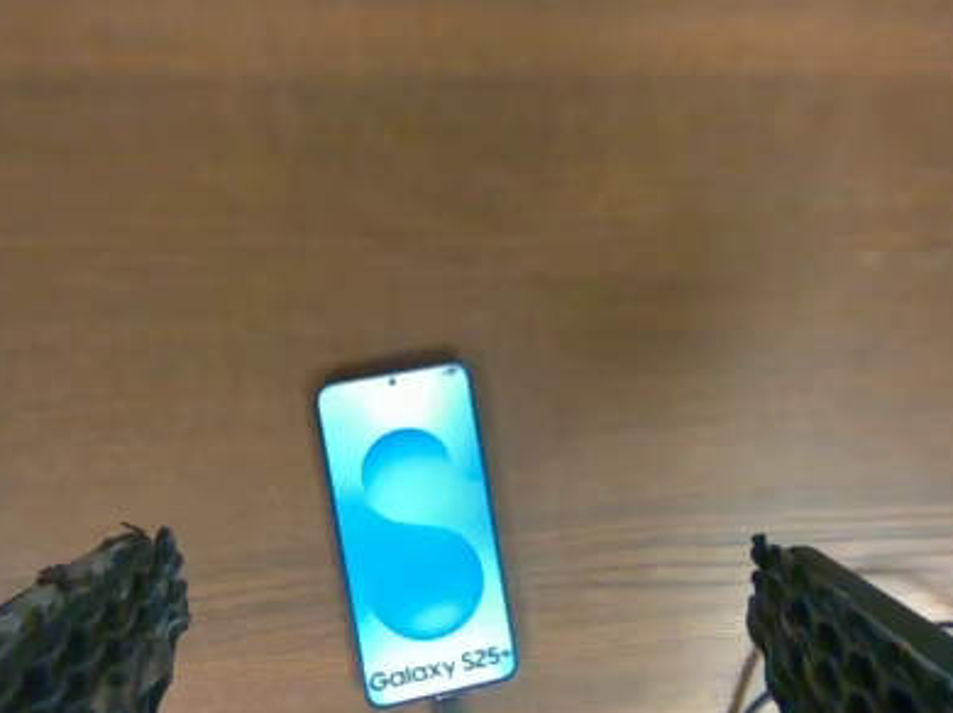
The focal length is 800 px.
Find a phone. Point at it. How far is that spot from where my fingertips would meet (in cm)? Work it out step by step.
Where the fingertips would meet: at (474, 583), depth ≈ 9.5 cm
Phone: at (397, 413), depth ≈ 37.9 cm
Forward = object depth − fingertip depth = 37.9 − 9.5 = 28.4 cm
Right of the fingertips ≈ -4.0 cm
Down from the fingertips ≈ 1.9 cm
Straight-line distance = √(forward² + right² + down²) = √(28.4² + (-4.0)² + 1.9²) = 28.7 cm
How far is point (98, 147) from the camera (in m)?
0.369
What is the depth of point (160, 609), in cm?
9.8
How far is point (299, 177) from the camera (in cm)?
38.3
